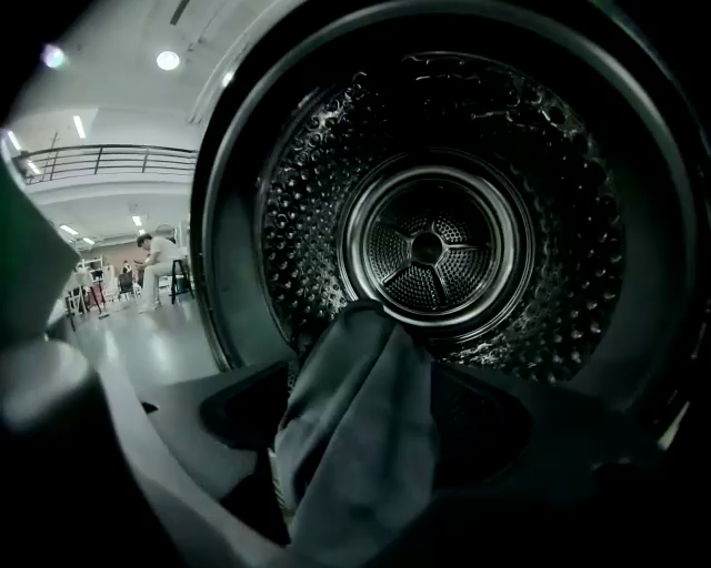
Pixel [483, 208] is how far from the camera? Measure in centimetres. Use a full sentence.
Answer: Relative to the camera, pixel [483, 208] sits at a depth of 36.8 cm.
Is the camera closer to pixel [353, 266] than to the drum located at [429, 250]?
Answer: No.
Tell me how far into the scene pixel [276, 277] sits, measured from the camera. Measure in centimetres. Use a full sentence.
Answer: In this image, the depth of pixel [276, 277] is roughly 36.1 cm.
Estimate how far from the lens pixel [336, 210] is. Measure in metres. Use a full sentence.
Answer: Pixel [336, 210] lies at roughly 0.507 m from the camera.
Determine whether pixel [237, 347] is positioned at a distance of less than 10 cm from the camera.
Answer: No.
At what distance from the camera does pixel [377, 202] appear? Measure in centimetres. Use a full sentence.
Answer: Pixel [377, 202] lies at roughly 50.6 cm from the camera.
